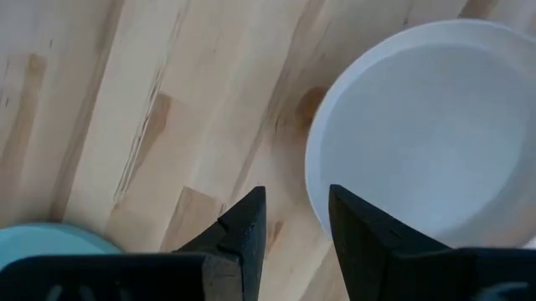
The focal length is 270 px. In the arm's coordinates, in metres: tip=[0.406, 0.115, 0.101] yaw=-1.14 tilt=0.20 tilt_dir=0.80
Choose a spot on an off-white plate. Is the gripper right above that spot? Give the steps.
Off-white plate: at (421, 141)
Spot straight below the gripper: (296, 151)
Gap right in the image ≈ 0.095 m
Gap up in the image ≈ 0.009 m
Image right, in the arm's axes = (cos(yaw), sin(yaw)) = (cos(-1.14), sin(-1.14)) = (0.418, -0.909)
Image up, in the arm's axes = (-sin(yaw), cos(yaw)) = (0.909, 0.418)
Move = gap right · image right + gap up · image up = 0.095 · (0.418, -0.909) + 0.009 · (0.909, 0.418) = (0.048, -0.083) m
New position = tip + move = (0.406, 0.115) + (0.048, -0.083) = (0.454, 0.032) m
Distance to move = √(0.048² + (-0.083)²) = 0.096 m
Lined up (within 0.02 m)? 0.096 ≥ 0.02, so no
